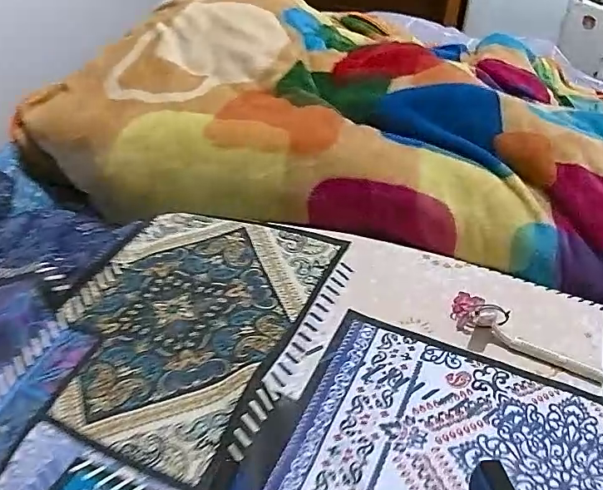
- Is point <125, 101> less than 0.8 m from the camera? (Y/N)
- Y
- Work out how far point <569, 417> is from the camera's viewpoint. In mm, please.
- About 288 mm from the camera.
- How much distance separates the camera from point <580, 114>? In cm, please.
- Roughly 56.8 cm from the viewpoint.
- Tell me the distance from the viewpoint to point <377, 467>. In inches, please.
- I'd say 10.4 in.
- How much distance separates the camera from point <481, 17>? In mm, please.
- Estimated at 1873 mm.
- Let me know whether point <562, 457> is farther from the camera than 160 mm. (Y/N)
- Y
